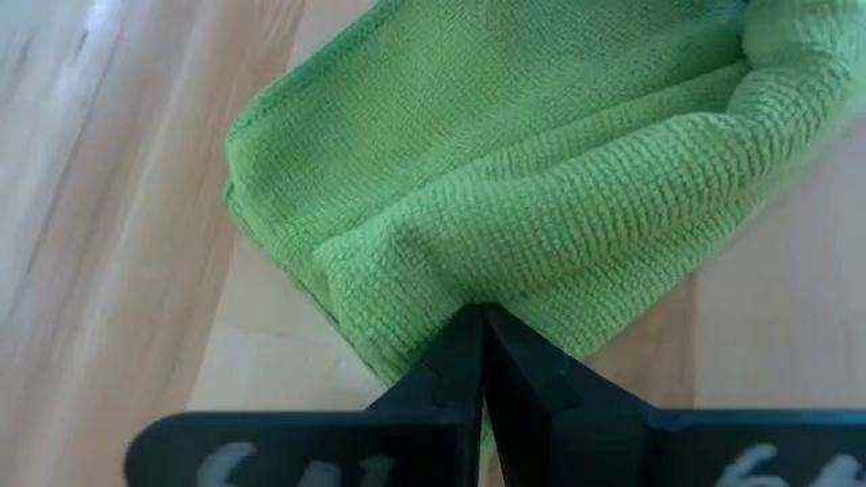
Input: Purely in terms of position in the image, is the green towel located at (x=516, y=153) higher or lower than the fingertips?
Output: Higher
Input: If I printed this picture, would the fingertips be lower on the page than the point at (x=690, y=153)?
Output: Yes
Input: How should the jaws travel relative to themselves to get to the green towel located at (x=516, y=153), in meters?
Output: Right: 0.011 m, then up: 0.039 m, then forward: 0.024 m
